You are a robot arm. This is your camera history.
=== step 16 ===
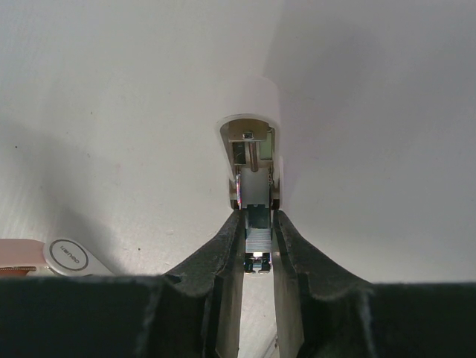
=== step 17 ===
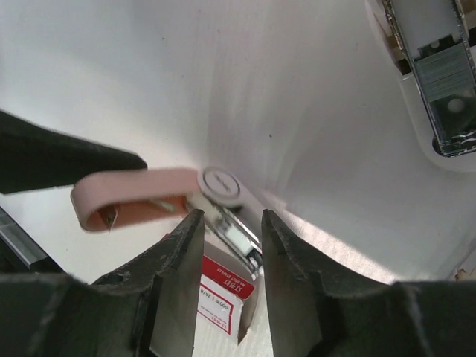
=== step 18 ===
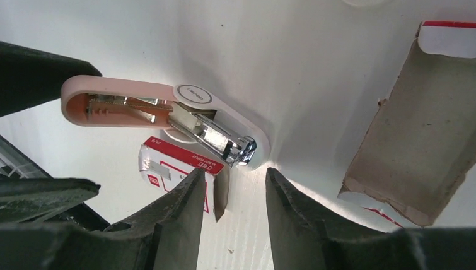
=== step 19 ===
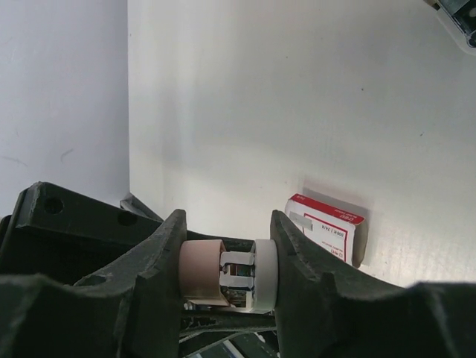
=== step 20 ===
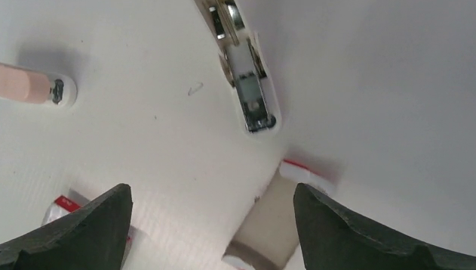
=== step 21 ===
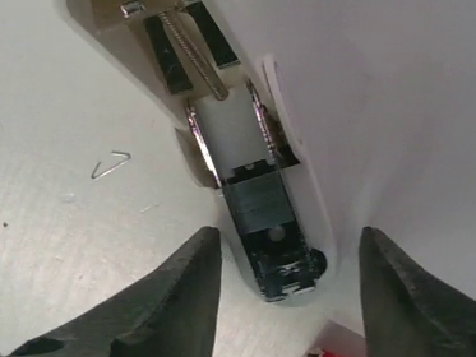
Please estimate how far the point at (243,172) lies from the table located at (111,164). 4.2 cm
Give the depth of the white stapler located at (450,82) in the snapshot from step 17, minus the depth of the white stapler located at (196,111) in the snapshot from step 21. -2.9 cm
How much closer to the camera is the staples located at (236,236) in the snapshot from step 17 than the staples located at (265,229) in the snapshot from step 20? 5.3 cm
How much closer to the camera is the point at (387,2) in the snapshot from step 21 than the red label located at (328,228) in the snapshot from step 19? 10.4 cm
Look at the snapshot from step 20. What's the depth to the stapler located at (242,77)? 19.8 cm
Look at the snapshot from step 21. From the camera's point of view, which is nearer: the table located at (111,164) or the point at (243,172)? the point at (243,172)
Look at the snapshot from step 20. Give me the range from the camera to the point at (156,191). 23.1 cm
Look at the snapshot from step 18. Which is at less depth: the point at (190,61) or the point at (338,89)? the point at (338,89)
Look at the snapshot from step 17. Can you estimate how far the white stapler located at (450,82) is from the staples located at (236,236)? 10.8 cm
